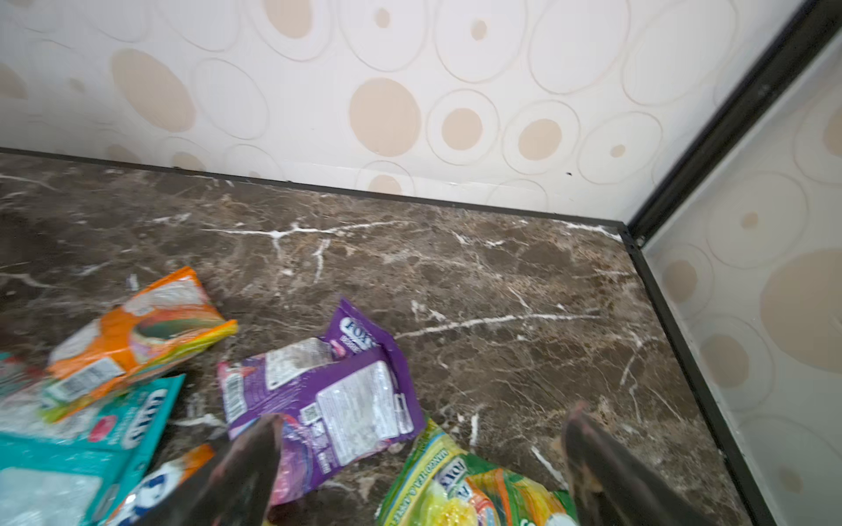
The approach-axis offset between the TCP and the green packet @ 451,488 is 6.3 centimeters.
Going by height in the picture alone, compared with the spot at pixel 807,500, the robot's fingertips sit higher.
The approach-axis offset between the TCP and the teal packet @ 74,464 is 6.6 centimeters.
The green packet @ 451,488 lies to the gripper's right.
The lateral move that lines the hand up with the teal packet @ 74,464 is 25.4 centimeters left.
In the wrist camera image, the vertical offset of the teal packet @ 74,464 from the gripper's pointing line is 13.3 centimeters down.
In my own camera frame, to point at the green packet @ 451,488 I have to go down.
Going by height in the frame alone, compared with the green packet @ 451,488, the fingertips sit higher.
